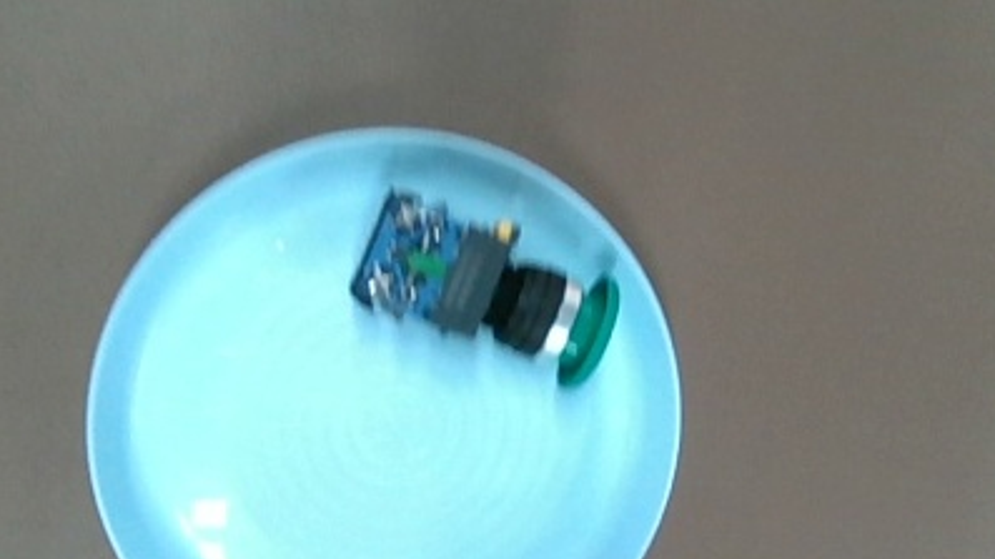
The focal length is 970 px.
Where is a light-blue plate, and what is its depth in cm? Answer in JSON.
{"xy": [296, 449], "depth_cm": 31.3}
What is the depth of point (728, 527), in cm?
35.2
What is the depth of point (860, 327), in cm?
34.7
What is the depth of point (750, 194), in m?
0.329
